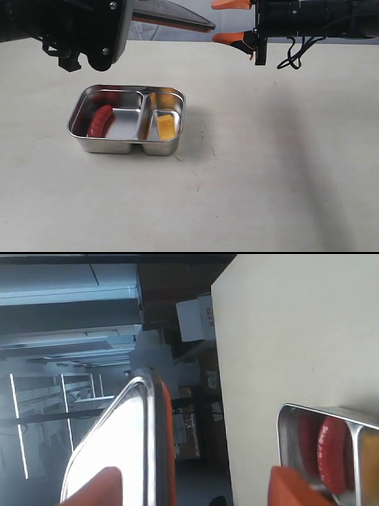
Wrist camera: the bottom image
The lateral correction needed for the box near 282,429 is to the right.
The gripper's remaining advance to be level with the box near 282,429 is 26.9 centimeters.
